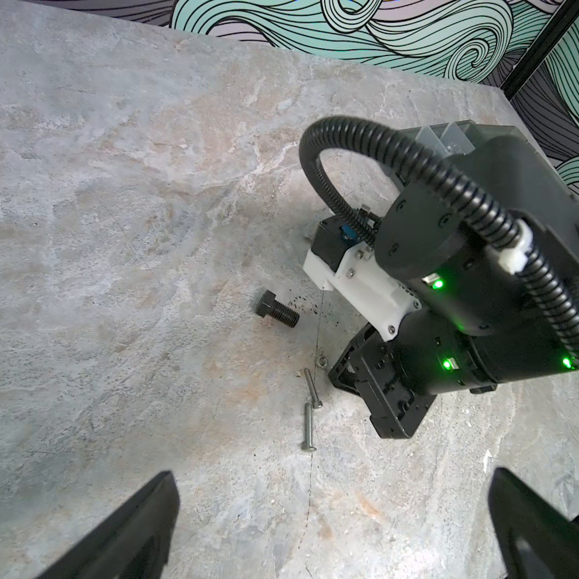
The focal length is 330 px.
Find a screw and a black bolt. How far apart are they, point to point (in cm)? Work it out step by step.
Screw: at (317, 403), depth ≈ 30.0 cm
Black bolt: at (271, 308), depth ≈ 31.3 cm
Offset across the image ≈ 9.2 cm
Depth offset = 31.3 − 30.0 = 1.3 cm
Distance = √(offset across the image² + depth offset²) = √(9.2² + 1.3²) = 9.3 cm
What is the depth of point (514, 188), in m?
0.111
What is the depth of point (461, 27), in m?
0.647
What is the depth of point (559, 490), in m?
0.358
